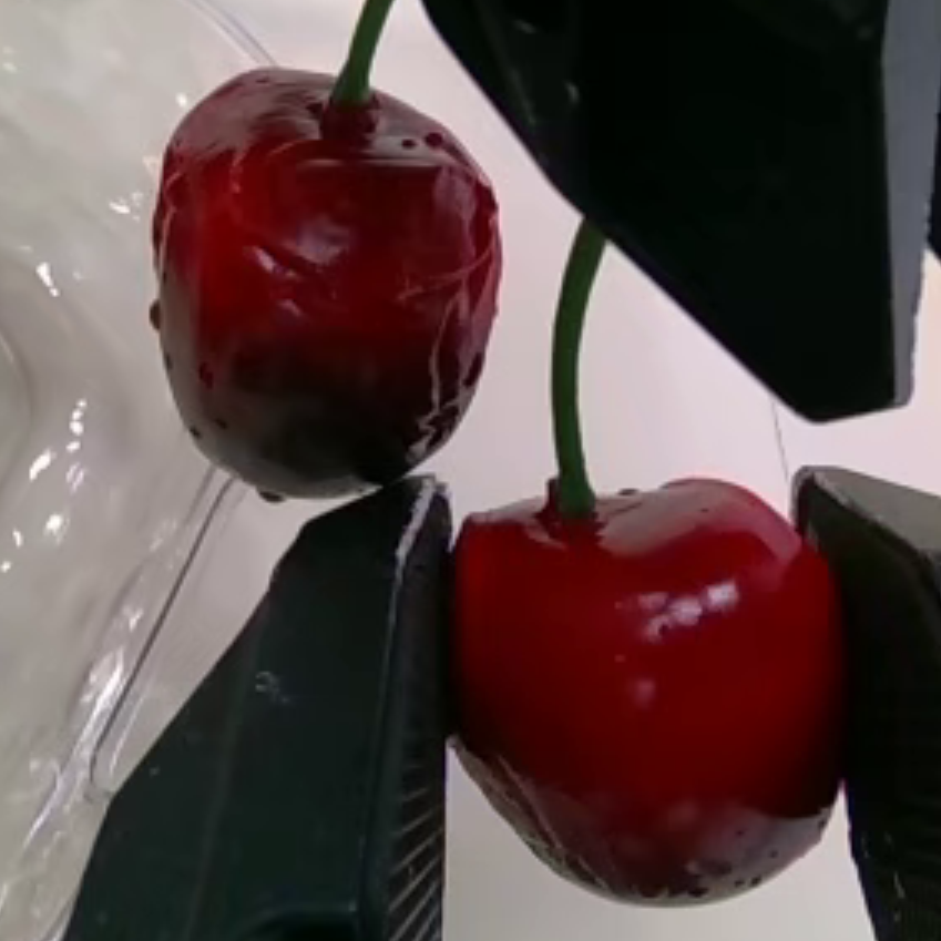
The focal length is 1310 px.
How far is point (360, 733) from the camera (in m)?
0.065
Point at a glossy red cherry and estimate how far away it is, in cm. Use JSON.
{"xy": [327, 231], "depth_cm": 8.9}
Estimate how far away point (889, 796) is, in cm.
7.7
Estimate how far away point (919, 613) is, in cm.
7.2
